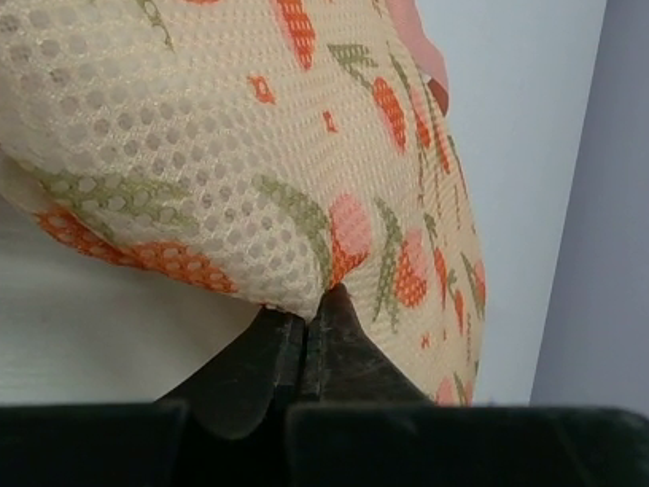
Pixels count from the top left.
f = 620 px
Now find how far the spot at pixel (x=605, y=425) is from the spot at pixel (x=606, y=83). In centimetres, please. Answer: 71.6 centimetres
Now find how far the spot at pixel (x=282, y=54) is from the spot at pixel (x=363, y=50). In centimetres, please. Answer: 4.1 centimetres
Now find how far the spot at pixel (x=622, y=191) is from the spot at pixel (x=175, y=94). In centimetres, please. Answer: 63.1 centimetres
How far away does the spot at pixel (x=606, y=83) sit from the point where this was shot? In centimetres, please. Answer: 66.1 centimetres
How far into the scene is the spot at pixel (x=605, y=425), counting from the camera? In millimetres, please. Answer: 33 millimetres
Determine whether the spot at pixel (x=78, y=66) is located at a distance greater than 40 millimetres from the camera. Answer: yes
